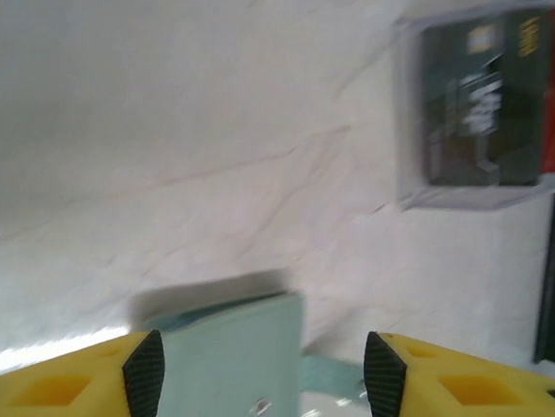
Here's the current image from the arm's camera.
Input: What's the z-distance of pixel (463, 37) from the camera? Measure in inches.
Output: around 8 in
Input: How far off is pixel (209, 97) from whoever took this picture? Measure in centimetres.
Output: around 15 cm
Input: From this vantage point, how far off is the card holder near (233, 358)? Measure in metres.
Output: around 0.17 m
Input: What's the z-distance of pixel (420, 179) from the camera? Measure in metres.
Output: around 0.24 m
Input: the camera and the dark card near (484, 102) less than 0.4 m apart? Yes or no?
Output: yes
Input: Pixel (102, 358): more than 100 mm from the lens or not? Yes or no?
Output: no
